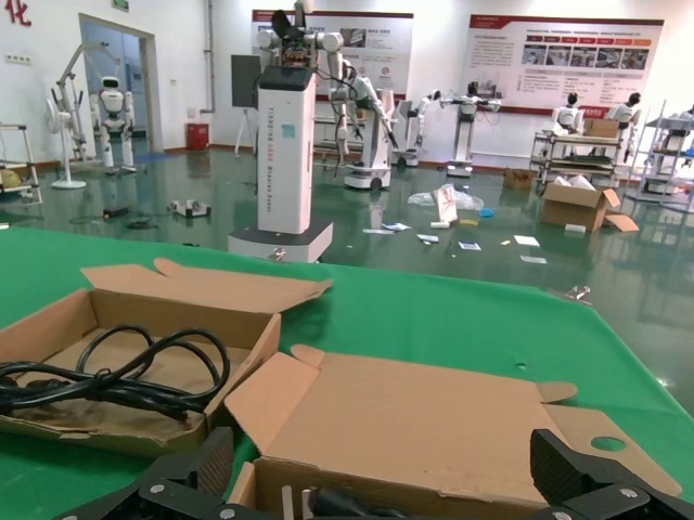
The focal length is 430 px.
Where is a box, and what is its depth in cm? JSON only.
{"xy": [236, 306], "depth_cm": 52.4}
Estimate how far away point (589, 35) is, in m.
5.796
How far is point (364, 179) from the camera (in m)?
5.499
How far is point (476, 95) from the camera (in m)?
6.226
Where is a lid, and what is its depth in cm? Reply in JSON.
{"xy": [210, 287], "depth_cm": 64.1}
